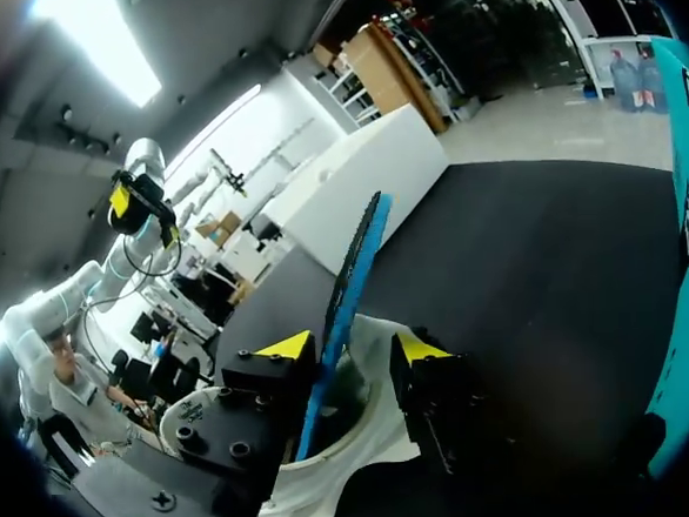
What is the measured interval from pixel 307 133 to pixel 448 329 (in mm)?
4700

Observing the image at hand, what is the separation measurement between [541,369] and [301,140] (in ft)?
15.485

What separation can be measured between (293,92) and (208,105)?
167.0 centimetres

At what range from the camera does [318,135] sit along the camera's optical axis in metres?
4.267

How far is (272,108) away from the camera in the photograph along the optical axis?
3919 mm

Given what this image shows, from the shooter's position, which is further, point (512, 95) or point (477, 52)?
point (477, 52)

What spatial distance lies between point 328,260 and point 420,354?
28.4cm

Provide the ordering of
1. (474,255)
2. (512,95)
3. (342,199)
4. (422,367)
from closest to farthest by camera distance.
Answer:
(422,367), (474,255), (342,199), (512,95)

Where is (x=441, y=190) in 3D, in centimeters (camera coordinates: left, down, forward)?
(-16.4, -11.4, 39.0)

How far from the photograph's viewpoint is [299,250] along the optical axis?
684 millimetres

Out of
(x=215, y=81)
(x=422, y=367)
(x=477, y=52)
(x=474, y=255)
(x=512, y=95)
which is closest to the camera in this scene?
(x=422, y=367)

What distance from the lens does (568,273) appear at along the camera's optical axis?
6.04 inches

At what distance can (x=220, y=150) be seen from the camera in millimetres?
3768

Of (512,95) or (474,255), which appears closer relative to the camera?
(474,255)

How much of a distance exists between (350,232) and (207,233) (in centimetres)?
419.1

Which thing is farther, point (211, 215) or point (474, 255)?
point (211, 215)

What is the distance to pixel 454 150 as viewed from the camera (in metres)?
2.178

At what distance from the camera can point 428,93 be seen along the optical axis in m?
2.611

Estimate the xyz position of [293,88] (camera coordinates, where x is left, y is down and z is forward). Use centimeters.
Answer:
(103.8, -328.2, 396.6)

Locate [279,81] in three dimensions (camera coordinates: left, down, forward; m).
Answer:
(1.319, -3.413, 3.842)

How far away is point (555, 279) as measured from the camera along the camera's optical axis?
0.531 feet

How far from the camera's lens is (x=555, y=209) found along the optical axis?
198 mm

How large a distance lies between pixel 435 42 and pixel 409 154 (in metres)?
3.252
